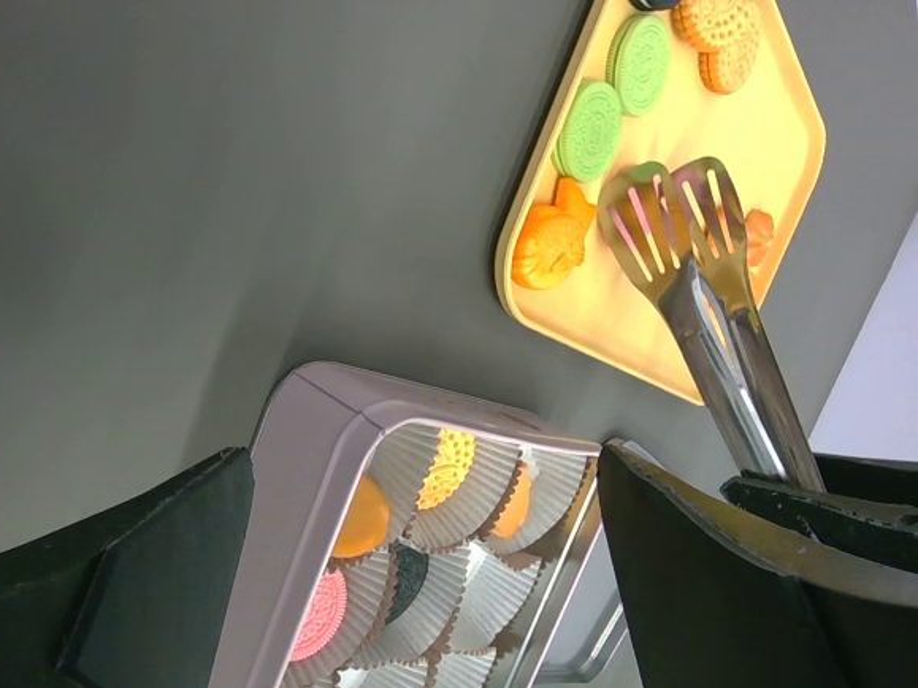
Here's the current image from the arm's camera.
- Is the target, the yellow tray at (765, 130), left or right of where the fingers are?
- right
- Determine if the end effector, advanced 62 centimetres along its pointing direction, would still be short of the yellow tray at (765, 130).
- no
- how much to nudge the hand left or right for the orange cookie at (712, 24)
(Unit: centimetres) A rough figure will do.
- right: 14 centimetres
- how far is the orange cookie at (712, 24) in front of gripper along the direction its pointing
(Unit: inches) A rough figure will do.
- 10 inches
